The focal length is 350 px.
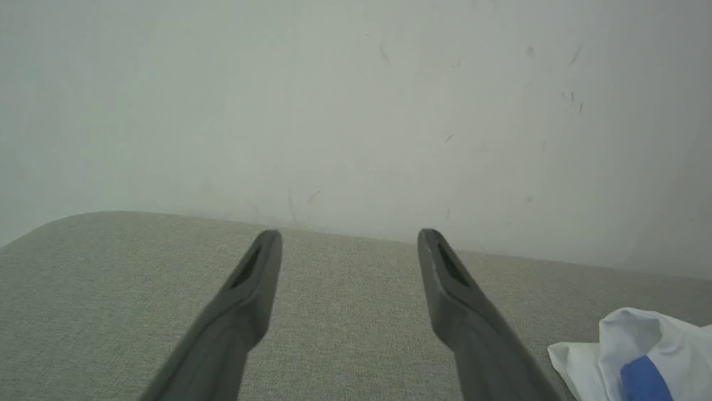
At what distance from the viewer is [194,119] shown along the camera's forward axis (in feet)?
1.690

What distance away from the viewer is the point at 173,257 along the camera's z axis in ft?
1.166

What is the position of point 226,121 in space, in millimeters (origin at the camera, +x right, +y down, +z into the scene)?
(-190, -117, 514)

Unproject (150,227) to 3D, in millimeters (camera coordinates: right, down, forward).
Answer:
(-240, 32, 410)

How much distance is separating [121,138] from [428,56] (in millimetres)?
471

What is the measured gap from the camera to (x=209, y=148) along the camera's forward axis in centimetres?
53.5

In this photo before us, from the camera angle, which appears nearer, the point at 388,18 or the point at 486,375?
the point at 486,375

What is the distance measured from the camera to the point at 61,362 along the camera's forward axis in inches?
9.25

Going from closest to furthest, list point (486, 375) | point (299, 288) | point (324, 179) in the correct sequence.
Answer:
point (486, 375) → point (299, 288) → point (324, 179)

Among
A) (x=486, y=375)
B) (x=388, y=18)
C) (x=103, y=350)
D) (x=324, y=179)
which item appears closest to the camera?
(x=486, y=375)

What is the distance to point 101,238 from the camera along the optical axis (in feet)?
1.265

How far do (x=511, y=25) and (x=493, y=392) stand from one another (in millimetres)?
494

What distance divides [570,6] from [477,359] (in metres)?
0.521

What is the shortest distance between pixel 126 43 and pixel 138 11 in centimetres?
4.8

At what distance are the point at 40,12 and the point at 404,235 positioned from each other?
611 mm

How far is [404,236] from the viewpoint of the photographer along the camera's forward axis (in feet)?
1.929

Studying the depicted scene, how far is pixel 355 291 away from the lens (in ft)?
1.057

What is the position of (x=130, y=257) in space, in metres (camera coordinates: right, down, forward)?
(-0.226, 0.057, 0.352)

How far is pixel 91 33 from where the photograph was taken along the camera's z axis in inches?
18.22

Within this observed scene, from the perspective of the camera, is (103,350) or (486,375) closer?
(486,375)

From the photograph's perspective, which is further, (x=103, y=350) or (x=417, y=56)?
(x=417, y=56)

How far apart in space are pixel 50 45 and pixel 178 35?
188 millimetres

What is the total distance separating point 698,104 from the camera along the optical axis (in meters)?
0.475
